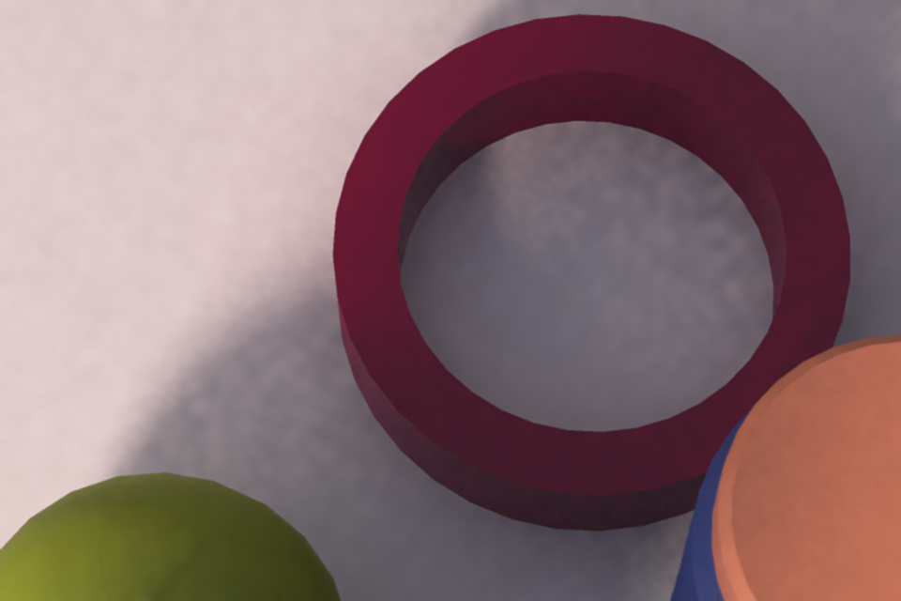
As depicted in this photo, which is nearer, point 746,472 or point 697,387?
point 746,472

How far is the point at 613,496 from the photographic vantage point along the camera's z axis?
1.765 ft

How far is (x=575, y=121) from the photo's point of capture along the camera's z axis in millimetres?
591

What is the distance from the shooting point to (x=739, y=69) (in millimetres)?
569

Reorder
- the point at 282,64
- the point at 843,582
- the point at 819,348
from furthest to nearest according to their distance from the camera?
the point at 282,64
the point at 819,348
the point at 843,582

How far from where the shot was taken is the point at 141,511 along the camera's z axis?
49.8 centimetres

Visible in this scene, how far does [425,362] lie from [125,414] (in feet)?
0.213

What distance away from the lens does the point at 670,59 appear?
569 millimetres

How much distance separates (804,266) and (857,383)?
107 millimetres

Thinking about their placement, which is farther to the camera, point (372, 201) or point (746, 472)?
point (372, 201)

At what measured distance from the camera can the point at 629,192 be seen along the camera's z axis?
58.5cm

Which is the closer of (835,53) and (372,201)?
(372,201)

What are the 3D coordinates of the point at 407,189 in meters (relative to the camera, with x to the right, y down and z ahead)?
(-0.008, -0.022, 0.559)

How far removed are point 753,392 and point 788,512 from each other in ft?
0.344

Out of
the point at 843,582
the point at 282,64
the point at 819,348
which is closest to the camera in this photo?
the point at 843,582

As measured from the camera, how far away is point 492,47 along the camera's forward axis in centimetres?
57.0

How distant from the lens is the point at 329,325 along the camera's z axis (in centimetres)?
57.5

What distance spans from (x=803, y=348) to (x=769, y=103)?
52 mm

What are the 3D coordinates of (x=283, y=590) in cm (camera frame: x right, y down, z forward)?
(-2.9, 5.1, 49.6)

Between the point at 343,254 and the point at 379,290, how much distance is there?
0.011 meters

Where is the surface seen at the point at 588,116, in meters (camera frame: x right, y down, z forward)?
(0.029, -0.038, 0.589)

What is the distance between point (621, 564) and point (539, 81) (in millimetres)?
98

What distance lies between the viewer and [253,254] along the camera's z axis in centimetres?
58.0
